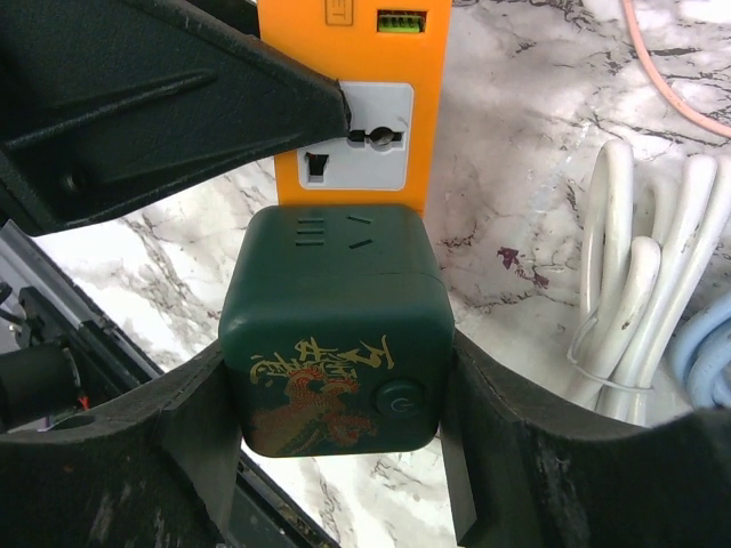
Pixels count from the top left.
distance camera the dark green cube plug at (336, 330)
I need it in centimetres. 10.3 centimeters
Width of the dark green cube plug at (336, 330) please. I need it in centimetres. 5.5 centimeters
